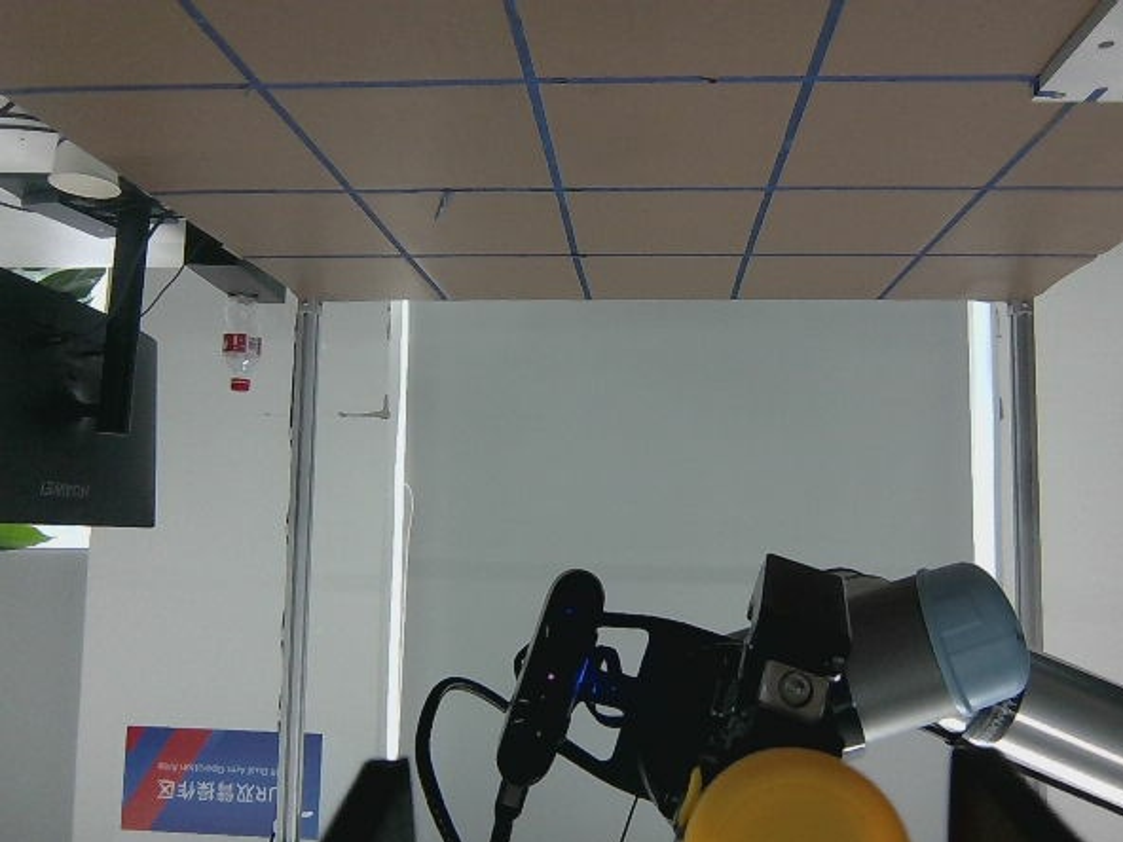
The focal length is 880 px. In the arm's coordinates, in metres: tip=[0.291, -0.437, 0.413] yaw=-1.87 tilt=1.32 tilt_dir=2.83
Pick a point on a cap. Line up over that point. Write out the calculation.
Cap: at (797, 829)
Going straight down, the gripper lands: above the picture
Error right in the picture ≈ 0.028 m
Error up in the picture ≈ -0.025 m
Picture right, in the arm's axes = (cos(yaw), sin(yaw)) = (cos(-1.87), sin(-1.87)) = (-0.295, -0.956)
Picture up, in the arm's axes = (-sin(yaw), cos(yaw)) = (0.956, -0.295)
Move = error right × picture right + error up × picture up = 0.028 × (-0.295, -0.956) + (-0.025) × (0.956, -0.295) = (-0.032, -0.019) m
Goal = tip + move = (0.291, -0.437) + (-0.032, -0.019) = (0.259, -0.456) m
Distance to move = √((-0.032)² + (-0.019)²) = 0.037 m
Lined up already (within 0.02 m)? 0.037 ≥ 0.02, so no
